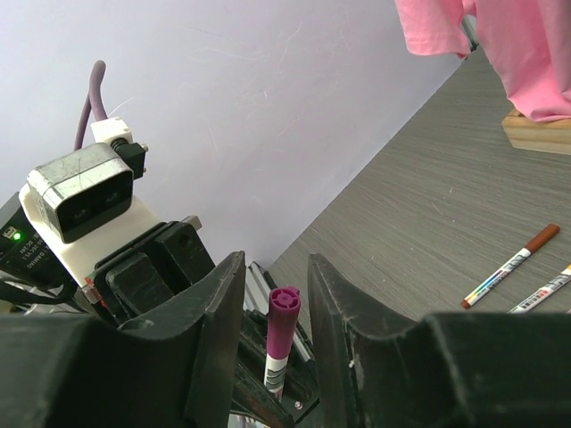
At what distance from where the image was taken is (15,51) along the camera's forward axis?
1.883 ft

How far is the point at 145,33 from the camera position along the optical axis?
61.8 cm

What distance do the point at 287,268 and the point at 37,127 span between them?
0.54 m

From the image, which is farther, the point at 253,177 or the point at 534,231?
the point at 253,177

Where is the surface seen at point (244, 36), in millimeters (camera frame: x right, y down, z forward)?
(-71, -350, 670)

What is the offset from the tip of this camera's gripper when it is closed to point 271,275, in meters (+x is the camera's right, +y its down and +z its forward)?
(-0.017, 0.107, 0.609)

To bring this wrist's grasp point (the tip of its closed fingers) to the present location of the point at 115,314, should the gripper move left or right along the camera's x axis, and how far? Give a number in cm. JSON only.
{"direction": "left", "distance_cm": 8.7}

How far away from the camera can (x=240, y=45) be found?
0.67 meters

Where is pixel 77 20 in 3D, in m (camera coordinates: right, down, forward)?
(-0.342, -0.332, 0.583)

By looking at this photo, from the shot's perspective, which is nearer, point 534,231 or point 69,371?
point 69,371

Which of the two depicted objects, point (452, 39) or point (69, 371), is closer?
point (69, 371)

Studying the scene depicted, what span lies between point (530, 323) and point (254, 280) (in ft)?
2.52

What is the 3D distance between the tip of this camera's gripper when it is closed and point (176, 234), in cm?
7.9

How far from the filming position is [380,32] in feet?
2.46

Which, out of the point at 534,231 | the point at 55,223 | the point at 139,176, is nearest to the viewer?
the point at 55,223

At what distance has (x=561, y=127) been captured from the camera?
43.2 centimetres

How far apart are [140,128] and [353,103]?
0.46 metres

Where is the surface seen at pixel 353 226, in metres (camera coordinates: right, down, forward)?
(0.140, 0.015, 0.674)

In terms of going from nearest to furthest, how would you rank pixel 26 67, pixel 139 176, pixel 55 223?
1. pixel 55 223
2. pixel 139 176
3. pixel 26 67

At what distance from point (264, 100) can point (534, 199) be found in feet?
1.65

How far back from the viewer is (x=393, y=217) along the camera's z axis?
61.1cm

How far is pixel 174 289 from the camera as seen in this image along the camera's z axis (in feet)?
0.67

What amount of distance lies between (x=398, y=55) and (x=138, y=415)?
0.88 m

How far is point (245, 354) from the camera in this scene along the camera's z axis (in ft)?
0.63

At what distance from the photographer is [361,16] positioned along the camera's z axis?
2.378ft

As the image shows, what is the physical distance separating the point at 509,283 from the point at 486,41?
0.925ft

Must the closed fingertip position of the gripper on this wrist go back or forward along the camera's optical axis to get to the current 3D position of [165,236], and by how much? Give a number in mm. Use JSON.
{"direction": "forward", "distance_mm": 52}
